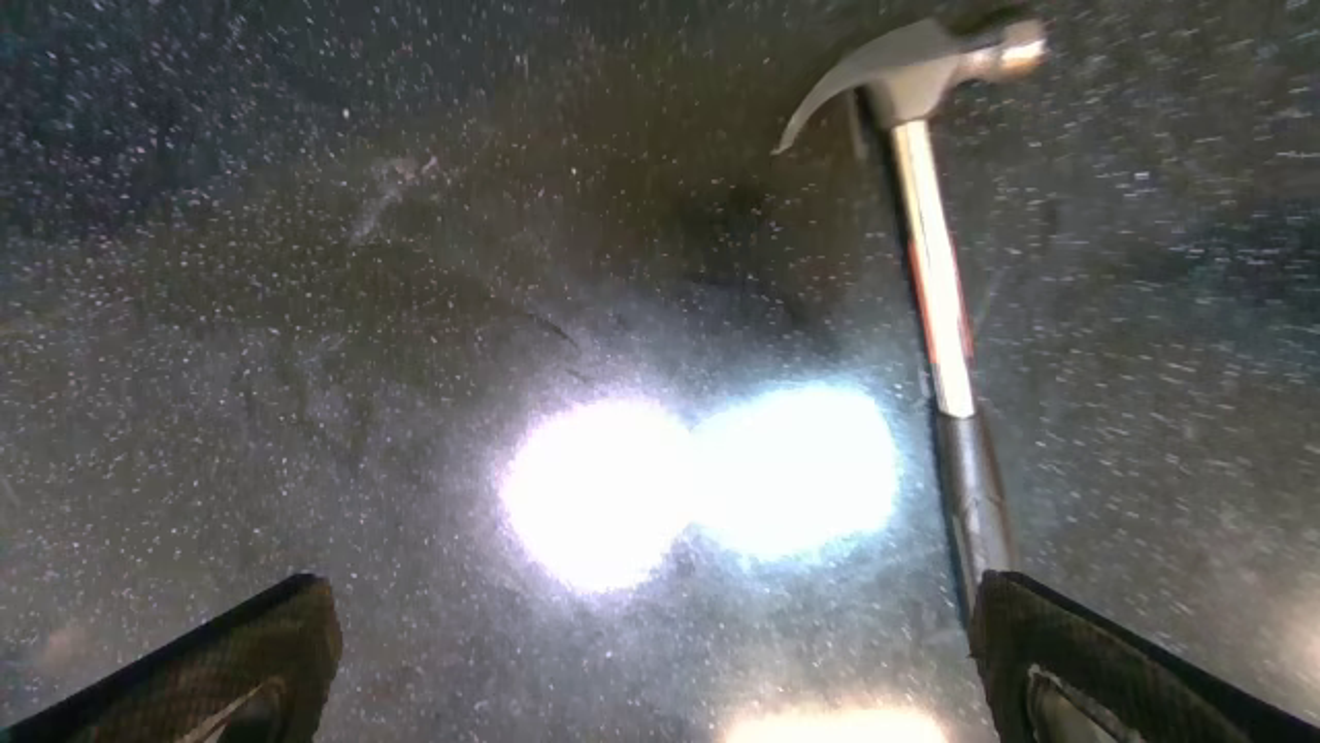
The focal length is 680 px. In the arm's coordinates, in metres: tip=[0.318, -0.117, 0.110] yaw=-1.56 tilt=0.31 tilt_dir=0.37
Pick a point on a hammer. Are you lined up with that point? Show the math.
Hammer: pixel (939, 310)
Spot straight below the gripper: (701, 405)
Offset right in the picture: about 0.066 m
Offset up in the picture: about 0.031 m
Picture right, in the arm's axes = (cos(yaw), sin(yaw)) = (cos(-1.56), sin(-1.56)) = (0.011, -1.000)
Picture up, in the arm's axes = (-sin(yaw), cos(yaw)) = (1.000, 0.011)
Move = offset right * picture right + offset up * picture up = 0.066 * (0.011, -1.000) + 0.031 * (1.000, 0.011) = (0.032, -0.066) m
Goal = tip + move = (0.318, -0.117) + (0.032, -0.066) = (0.350, -0.183) m
Length of the move = sqrt(0.032^2 + (-0.066)^2) = 0.073 m
Lined up (within 0.02 m)? 0.073 >= 0.02, so no
